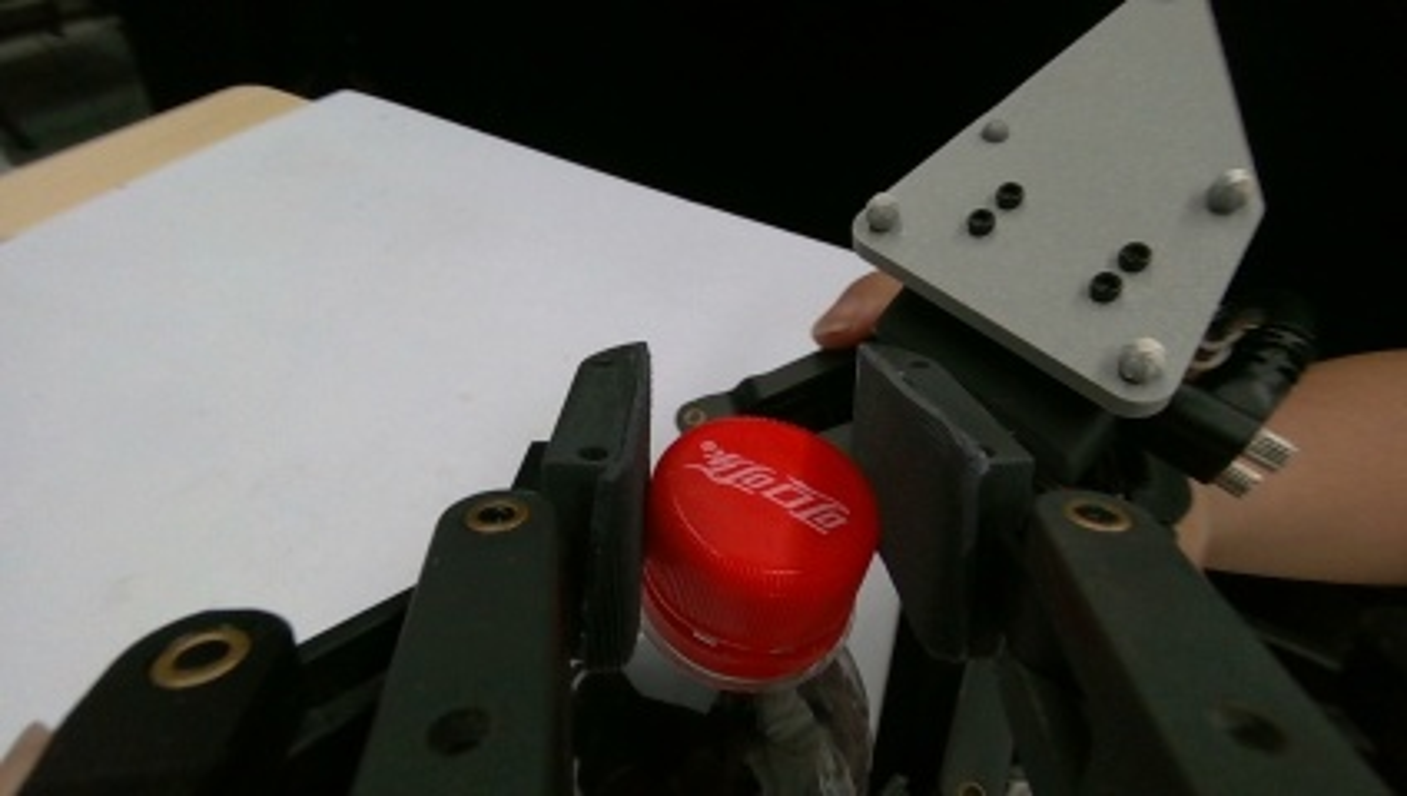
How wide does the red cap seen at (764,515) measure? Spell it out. one inch
